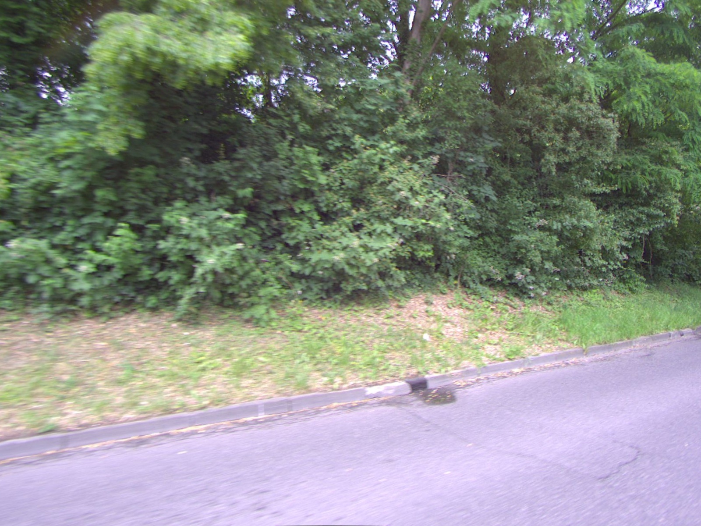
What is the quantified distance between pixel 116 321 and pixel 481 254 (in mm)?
7976

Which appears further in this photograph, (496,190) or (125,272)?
(496,190)

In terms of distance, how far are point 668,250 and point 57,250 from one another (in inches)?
809

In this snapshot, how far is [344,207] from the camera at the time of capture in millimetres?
7814

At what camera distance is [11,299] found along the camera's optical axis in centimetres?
495

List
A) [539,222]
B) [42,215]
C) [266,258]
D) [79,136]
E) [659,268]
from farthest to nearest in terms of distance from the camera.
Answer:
[659,268] > [539,222] > [266,258] > [42,215] > [79,136]

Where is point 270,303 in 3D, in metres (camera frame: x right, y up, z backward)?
(-1.23, -0.60, -6.57)

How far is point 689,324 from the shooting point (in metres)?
11.7

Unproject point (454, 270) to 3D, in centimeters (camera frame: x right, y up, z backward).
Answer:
(232, -15, -982)

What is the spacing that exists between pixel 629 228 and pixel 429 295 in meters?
8.13

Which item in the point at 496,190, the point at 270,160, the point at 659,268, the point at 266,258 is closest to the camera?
the point at 270,160

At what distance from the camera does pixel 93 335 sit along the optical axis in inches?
191

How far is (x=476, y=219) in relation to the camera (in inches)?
402

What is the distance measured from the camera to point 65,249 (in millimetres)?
5306

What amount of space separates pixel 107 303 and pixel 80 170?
1637 mm

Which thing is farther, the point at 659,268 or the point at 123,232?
the point at 659,268

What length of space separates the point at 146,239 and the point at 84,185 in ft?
3.00

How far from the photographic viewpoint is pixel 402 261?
882 cm

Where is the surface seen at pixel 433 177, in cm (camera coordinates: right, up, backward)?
(171, 170, -904)

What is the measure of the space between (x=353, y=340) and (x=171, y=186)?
3.29 meters

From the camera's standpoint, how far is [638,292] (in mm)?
14199

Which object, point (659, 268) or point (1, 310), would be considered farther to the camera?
point (659, 268)

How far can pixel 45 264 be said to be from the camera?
5077 millimetres
